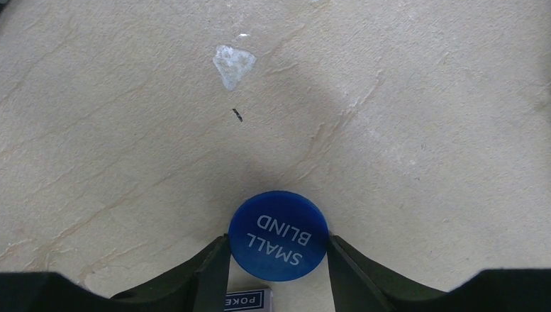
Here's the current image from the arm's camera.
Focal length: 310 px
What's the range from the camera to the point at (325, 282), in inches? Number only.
6.3
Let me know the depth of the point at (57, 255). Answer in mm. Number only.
159
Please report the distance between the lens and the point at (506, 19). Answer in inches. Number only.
4.8
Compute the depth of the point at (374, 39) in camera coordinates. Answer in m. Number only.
0.125
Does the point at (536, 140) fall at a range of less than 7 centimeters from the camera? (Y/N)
N
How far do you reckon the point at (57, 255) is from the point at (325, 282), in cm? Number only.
14.0
